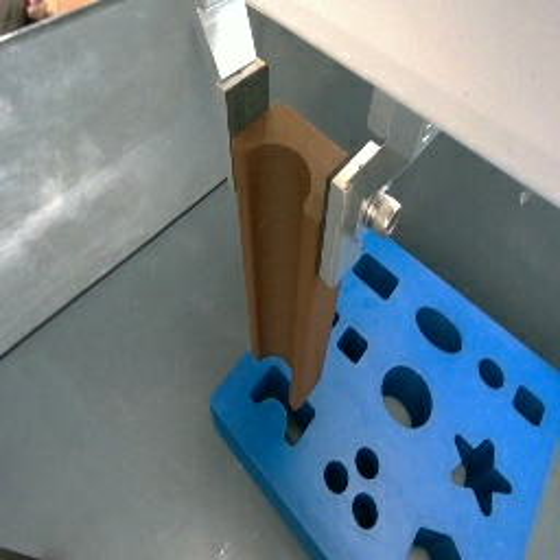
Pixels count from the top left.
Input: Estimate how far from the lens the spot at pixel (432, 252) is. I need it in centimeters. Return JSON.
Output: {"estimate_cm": 39.7}
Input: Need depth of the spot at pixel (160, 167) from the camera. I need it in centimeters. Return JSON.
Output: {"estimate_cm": 43.6}
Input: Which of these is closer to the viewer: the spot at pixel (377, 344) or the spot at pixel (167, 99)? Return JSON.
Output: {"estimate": "spot at pixel (377, 344)"}
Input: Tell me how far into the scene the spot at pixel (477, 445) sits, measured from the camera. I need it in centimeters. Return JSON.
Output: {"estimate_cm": 27.3}
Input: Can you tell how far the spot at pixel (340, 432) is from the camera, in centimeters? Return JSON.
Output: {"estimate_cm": 27.6}
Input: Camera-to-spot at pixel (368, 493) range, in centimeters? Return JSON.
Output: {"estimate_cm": 25.5}
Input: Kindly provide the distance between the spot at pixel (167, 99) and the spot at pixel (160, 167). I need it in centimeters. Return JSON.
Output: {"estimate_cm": 6.9}
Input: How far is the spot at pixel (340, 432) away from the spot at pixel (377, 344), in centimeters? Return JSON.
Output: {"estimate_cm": 7.4}
